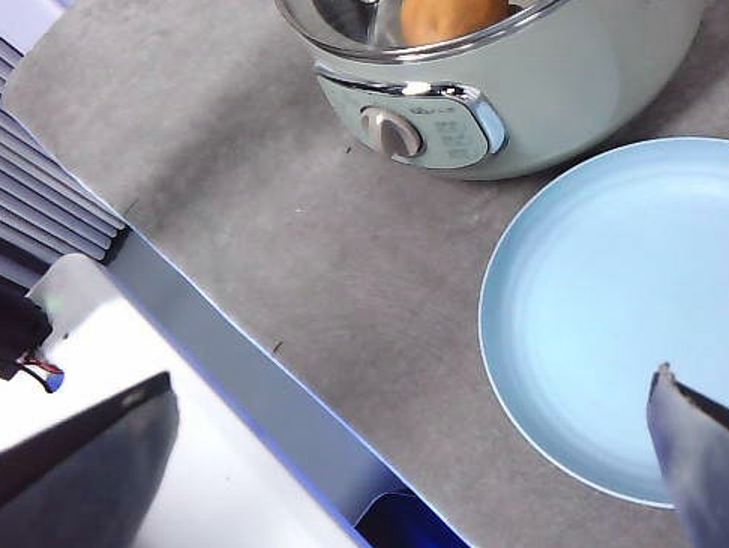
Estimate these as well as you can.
viewer distance to point [488, 467] = 372 millimeters
distance camera to the tabletop at [194, 156] = 596 millimeters
plate in frame = yes
